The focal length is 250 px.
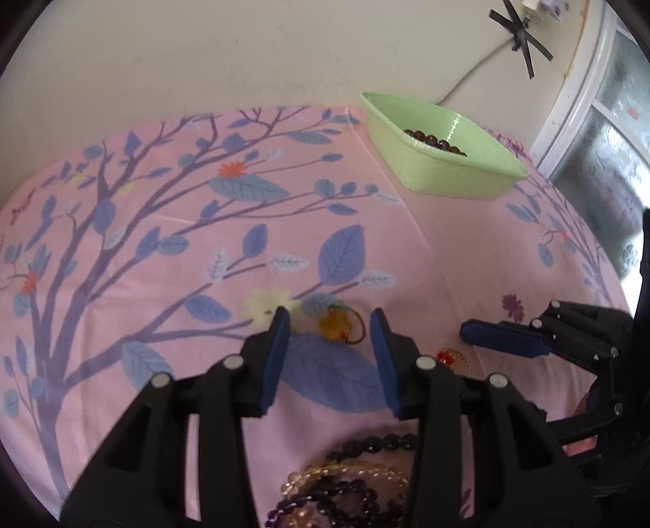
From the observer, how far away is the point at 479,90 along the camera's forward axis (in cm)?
30.7

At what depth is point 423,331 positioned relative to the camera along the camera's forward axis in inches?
5.34

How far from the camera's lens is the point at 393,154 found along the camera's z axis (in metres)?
0.212

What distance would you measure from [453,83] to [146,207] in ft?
1.455

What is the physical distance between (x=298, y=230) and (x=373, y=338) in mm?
89

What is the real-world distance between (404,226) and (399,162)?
6.6 centimetres

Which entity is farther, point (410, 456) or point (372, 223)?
point (372, 223)

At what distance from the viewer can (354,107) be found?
0.311m

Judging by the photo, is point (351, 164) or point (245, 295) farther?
point (351, 164)

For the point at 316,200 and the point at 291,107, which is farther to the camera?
the point at 291,107

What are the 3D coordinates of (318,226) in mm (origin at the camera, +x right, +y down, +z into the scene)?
(-7, -22, 173)

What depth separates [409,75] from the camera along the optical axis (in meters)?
0.278

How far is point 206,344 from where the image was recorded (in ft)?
0.370

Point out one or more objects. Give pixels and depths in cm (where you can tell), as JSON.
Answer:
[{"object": "green tray", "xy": [443, 179], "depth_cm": 19.8}, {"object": "orange ring", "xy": [337, 327]}, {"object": "tabletop", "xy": [163, 284], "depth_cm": 12.7}]

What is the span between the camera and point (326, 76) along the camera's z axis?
0.262 metres

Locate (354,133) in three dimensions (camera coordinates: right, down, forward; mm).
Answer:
(33, -152, 279)

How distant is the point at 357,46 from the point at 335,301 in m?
0.307

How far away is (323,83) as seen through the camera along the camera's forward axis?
271 mm
